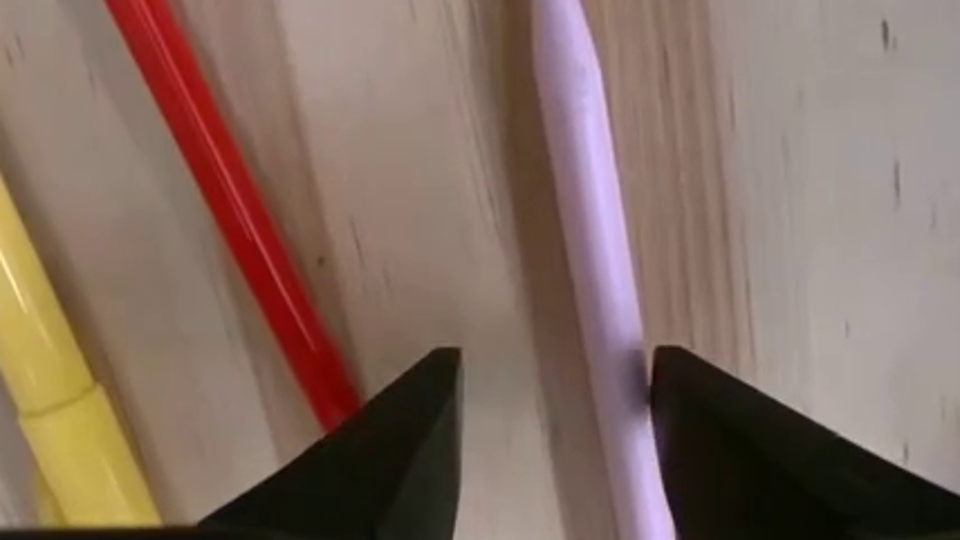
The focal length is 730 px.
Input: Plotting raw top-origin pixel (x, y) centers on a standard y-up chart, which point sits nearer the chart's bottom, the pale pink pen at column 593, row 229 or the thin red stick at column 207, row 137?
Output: The thin red stick
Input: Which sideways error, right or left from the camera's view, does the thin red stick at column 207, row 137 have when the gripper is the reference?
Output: Left
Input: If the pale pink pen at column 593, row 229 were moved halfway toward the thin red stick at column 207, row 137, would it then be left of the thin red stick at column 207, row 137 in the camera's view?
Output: No
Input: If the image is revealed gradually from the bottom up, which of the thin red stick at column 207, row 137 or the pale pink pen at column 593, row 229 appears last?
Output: The thin red stick
